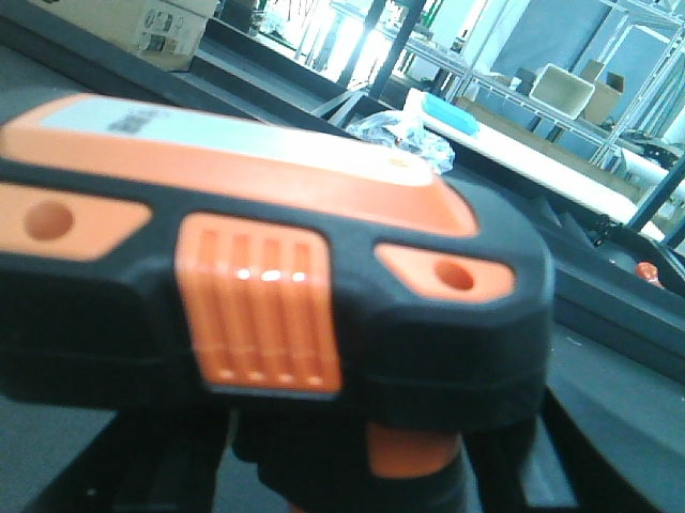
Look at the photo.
Q: Quick check: how far is the point at (x=46, y=376) from the scanner gun seen at (x=269, y=258)? Answer in a sentence.
A: The distance is about 3.2cm.
Q: Would you say the scanner gun seen at (x=269, y=258) sits under 4cm away from the camera? Answer yes or no.
A: No.
Q: Checking: how far is the point at (x=67, y=317) from my camera right now? Tell me briefly.
A: Looks like 6.3cm.
Q: What's the distance between the point at (x=527, y=472) and the point at (x=421, y=296)? Answer in a sentence.
A: It's about 3.8cm.
Q: How much more distant from the viewpoint is the point at (x=544, y=446) than the point at (x=421, y=296)? Tell me briefly.
A: Approximately 2.2cm.
Q: How far is it from the point at (x=67, y=317) over to the point at (x=544, y=446)? Tell me briefly.
A: roughly 7.3cm
